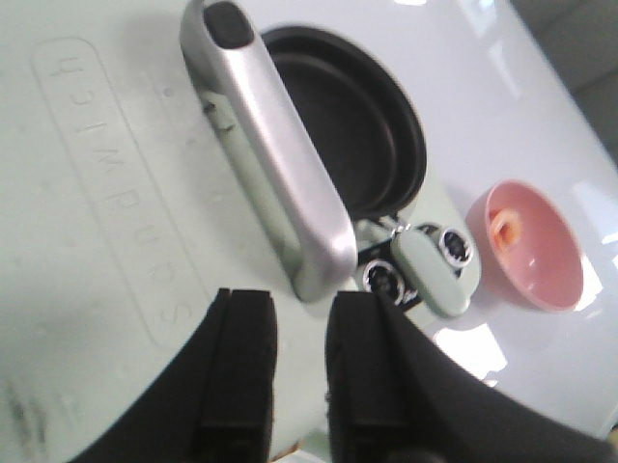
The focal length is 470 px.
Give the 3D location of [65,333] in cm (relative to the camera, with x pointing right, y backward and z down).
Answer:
(-9.1, -17.7, 4.6)

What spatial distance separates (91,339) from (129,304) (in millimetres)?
18

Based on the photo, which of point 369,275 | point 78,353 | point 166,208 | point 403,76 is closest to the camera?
point 78,353

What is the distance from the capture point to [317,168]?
0.651ft

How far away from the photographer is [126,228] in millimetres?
198

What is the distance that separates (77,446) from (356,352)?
12.9 cm

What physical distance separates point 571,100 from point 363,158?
588 mm

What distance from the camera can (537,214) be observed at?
493 millimetres

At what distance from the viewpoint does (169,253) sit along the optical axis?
0.655ft

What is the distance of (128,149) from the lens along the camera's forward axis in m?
0.210

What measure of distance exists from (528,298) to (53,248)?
361 mm

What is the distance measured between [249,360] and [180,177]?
5.59 inches

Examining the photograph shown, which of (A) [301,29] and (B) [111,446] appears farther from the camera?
(A) [301,29]

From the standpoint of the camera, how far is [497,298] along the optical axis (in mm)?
484

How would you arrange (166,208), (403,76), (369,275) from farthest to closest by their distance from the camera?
1. (403,76)
2. (369,275)
3. (166,208)

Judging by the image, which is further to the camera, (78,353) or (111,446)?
(78,353)

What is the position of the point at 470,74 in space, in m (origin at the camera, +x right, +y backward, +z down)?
(0.215, -0.637, -0.181)

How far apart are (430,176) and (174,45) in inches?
9.67

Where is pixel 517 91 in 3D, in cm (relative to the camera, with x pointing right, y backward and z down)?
(30.2, -69.5, -17.4)

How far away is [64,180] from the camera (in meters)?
0.197

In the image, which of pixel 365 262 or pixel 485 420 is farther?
pixel 365 262

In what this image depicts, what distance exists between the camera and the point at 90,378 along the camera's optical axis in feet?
0.574

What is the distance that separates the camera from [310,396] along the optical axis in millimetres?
198
